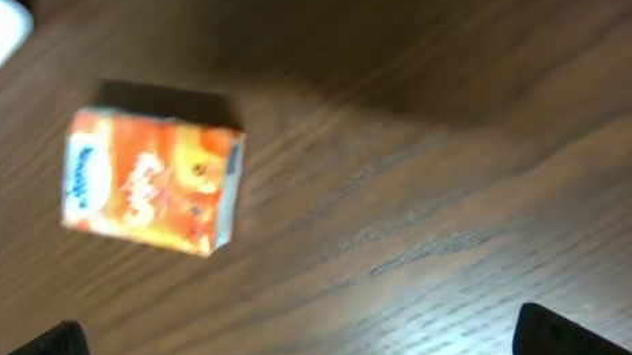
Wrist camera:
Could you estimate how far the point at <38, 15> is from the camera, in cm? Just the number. 21.3
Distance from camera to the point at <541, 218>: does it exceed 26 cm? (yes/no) no
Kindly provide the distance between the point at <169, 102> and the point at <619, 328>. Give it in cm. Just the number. 21.3
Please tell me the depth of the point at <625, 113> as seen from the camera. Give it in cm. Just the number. 17.2
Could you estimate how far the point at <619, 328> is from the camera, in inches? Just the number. 7.0
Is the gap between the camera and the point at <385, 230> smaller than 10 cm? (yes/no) no
